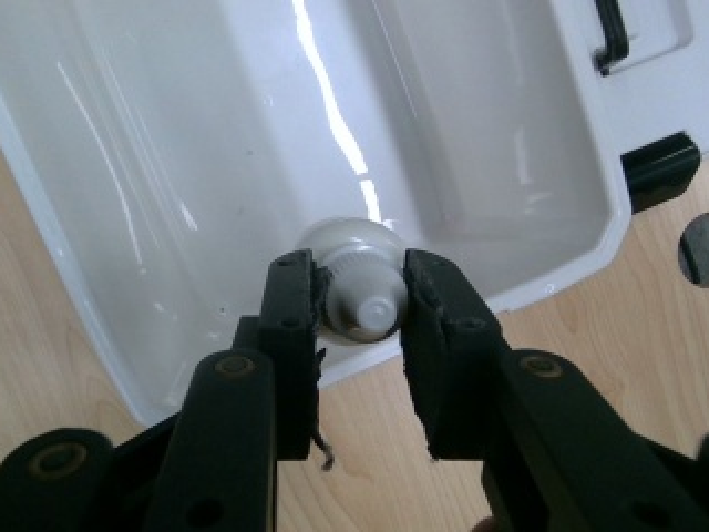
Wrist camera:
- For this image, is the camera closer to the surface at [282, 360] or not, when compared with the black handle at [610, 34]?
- yes
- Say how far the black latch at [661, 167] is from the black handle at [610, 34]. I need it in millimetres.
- 81 millimetres
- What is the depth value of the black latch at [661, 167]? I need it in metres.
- 0.275 metres
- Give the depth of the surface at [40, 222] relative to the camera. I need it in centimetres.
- 13.5 centimetres
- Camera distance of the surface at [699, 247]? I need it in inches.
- 12.7 inches
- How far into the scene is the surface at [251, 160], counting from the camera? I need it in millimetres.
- 264 millimetres
